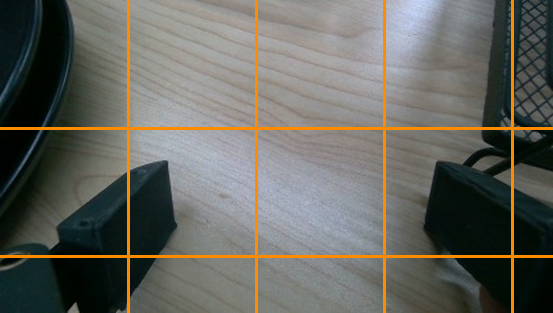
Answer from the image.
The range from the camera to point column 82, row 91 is 12.6cm.
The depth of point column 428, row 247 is 9.4cm.
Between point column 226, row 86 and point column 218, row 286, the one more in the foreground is point column 218, row 286.
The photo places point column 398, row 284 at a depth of 8.9cm.
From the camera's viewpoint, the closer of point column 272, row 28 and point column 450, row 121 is point column 450, row 121.
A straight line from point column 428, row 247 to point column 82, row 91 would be 15.3cm long.
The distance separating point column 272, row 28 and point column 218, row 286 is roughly 12.1cm.
